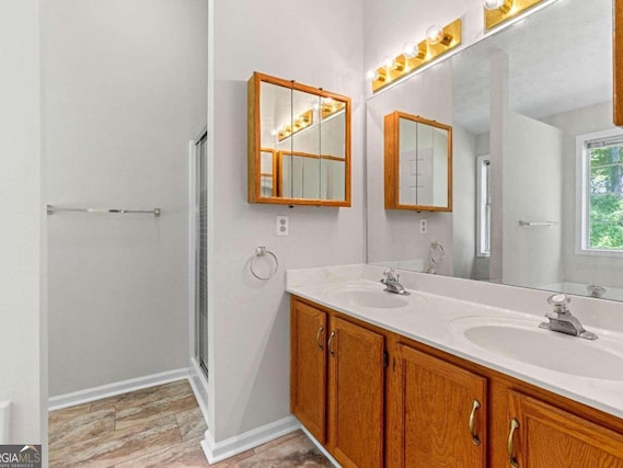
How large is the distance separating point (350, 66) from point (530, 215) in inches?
58.5

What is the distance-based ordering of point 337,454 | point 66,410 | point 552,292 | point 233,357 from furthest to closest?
point 66,410 → point 233,357 → point 337,454 → point 552,292

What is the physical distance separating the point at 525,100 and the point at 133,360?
293 centimetres

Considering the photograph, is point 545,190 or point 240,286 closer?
point 545,190

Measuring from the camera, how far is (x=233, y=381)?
177 centimetres

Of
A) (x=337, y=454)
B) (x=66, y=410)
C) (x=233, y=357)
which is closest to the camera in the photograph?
(x=337, y=454)

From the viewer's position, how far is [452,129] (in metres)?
1.67

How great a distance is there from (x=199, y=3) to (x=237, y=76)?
1.53 metres

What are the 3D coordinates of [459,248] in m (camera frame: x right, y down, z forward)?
(0.77, 0.07, 1.65)

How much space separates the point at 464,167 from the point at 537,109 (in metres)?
0.39

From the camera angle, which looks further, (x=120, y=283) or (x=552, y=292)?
(x=120, y=283)

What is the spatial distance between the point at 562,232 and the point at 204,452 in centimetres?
201

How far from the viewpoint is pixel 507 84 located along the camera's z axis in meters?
1.39

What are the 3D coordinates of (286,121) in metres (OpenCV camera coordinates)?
(-0.14, -0.63, 1.81)

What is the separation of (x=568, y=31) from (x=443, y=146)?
0.66 metres

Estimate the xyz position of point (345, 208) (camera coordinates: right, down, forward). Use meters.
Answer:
(0.23, -0.17, 2.11)

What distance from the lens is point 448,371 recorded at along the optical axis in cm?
97

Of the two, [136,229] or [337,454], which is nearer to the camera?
[337,454]

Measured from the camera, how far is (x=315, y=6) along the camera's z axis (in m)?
2.01

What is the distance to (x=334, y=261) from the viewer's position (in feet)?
6.78

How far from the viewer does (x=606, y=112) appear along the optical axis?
109 cm

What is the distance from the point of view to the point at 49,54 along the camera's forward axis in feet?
7.13

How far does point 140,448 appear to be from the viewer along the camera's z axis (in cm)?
177
